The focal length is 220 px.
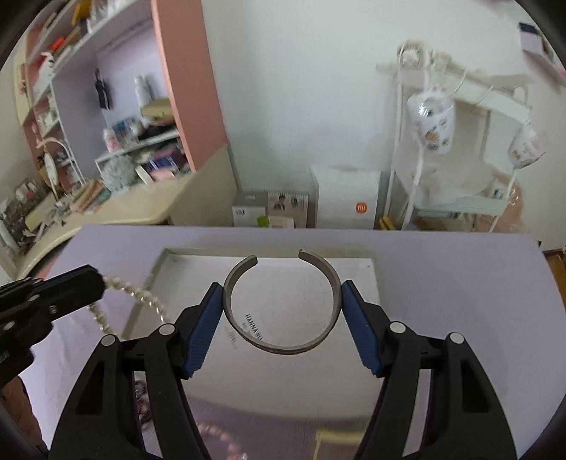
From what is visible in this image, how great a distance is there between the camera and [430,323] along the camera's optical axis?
189 millimetres

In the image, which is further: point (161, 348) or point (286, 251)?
point (286, 251)

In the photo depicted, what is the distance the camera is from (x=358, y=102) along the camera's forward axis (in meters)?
0.571

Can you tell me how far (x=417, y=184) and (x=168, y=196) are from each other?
0.604 m

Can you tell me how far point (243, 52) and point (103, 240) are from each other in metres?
0.652

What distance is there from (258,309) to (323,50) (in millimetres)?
680

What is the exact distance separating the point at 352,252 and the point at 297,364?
5.74 inches

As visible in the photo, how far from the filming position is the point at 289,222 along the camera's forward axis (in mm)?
738

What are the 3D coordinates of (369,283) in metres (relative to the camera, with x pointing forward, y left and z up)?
(0.237, -0.102, -0.062)

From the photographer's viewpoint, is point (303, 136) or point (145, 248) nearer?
point (145, 248)

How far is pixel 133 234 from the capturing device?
0.370 m

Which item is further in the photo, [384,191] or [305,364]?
[384,191]

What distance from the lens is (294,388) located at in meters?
0.166

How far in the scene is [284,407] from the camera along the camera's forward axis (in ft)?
0.499

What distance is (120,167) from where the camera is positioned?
52.6 centimetres

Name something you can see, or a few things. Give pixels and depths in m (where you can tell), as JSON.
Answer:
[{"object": "desk", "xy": [460, 276], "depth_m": 0.221}, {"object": "cream pearl-bead bracelet", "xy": [142, 297]}, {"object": "open silver metal cuff bangle", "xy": [283, 345]}, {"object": "shallow rectangular grey-white tray", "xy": [357, 375], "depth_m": 0.165}]

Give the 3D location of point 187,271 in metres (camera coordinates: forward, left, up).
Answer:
(0.278, 0.131, -0.058)

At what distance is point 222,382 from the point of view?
0.174m
